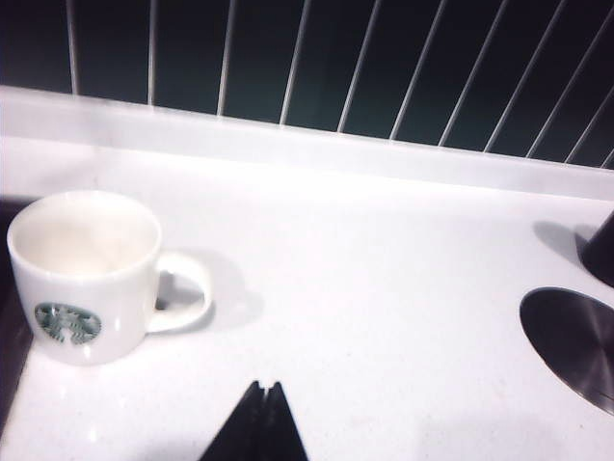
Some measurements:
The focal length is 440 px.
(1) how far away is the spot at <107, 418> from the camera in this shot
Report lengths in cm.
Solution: Its depth is about 27.9 cm.
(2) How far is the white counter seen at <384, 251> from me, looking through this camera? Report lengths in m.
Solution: Close to 0.492 m.
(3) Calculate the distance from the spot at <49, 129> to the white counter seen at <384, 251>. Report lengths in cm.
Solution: I'd say 39.4 cm.
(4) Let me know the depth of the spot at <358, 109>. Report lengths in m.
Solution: The spot at <358, 109> sits about 0.563 m away.
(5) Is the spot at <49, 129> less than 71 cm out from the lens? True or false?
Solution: true
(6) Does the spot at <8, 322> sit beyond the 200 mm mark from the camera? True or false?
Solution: true
